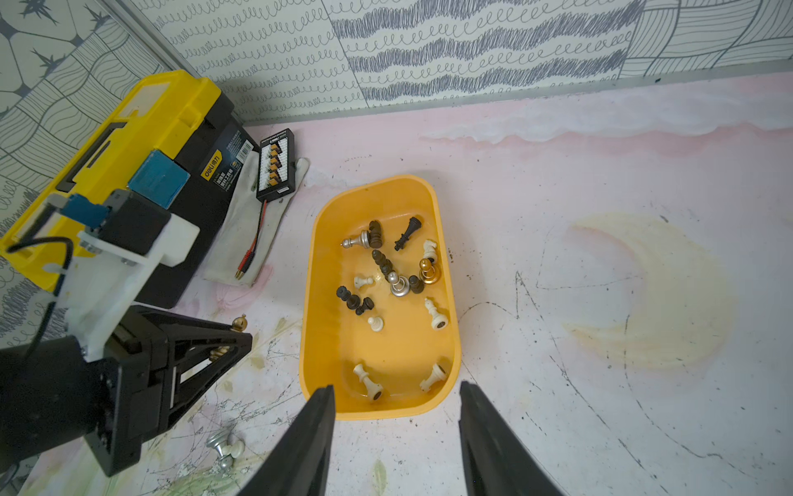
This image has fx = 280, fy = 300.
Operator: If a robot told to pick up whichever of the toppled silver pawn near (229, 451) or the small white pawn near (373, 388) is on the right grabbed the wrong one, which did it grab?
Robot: the toppled silver pawn
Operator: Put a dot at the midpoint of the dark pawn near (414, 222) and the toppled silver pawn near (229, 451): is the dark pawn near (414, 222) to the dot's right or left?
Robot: right
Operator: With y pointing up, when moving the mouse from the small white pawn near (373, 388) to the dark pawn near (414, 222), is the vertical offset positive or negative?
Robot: positive
